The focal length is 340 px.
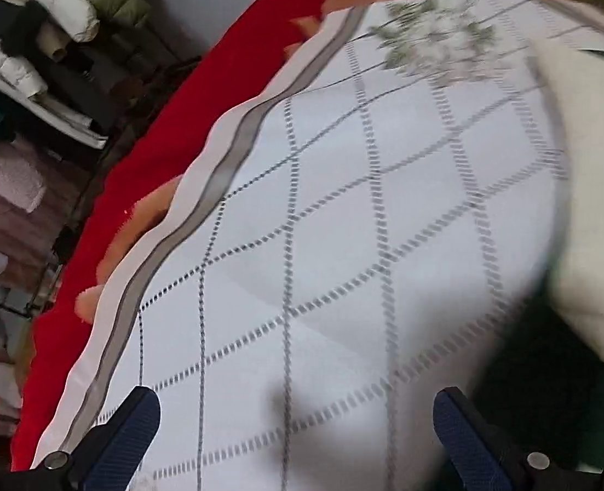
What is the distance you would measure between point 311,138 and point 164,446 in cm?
24.6

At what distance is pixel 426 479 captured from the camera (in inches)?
4.77

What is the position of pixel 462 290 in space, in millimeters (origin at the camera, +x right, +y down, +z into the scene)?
(83, 21, 158)

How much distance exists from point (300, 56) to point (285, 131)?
119 millimetres

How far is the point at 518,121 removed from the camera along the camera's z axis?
0.612 ft

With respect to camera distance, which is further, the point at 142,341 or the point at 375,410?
the point at 142,341

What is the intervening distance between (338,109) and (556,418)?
9.84 inches

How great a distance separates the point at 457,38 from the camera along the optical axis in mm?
246

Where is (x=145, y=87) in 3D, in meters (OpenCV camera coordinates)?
(-0.735, -0.789, 1.370)

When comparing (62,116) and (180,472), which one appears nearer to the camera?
(180,472)

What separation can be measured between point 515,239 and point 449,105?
0.385ft

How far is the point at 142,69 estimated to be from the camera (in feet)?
4.44

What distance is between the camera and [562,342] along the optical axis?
117 millimetres

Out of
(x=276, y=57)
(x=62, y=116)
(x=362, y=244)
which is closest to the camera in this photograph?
(x=362, y=244)

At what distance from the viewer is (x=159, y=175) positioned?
29.7cm

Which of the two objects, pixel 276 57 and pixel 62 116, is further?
pixel 62 116

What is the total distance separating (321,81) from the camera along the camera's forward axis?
28.1 cm

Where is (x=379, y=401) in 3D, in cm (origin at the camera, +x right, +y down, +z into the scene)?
(3.9, 7.6, 15.0)

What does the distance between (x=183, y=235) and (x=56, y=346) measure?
0.19 meters

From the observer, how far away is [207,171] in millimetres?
276

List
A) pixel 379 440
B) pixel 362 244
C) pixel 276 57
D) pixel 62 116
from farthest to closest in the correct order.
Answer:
pixel 62 116 → pixel 276 57 → pixel 362 244 → pixel 379 440

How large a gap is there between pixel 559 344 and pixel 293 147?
219 millimetres

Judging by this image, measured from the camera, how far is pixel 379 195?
0.673ft
